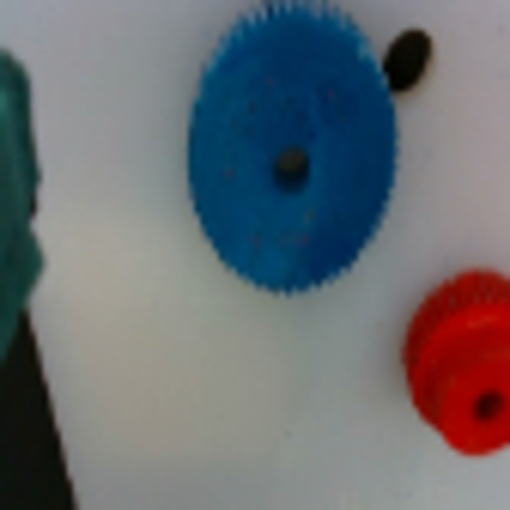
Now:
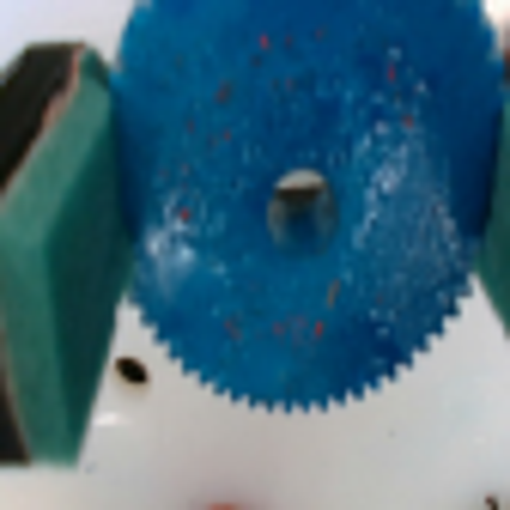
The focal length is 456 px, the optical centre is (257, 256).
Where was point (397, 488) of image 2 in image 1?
out of view
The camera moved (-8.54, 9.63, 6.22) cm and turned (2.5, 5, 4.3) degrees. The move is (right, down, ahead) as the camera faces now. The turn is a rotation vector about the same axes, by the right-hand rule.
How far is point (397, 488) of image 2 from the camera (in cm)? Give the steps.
Match in image 1: out of view, so can't triangulate
Depth by eye ≈ 33.3 cm
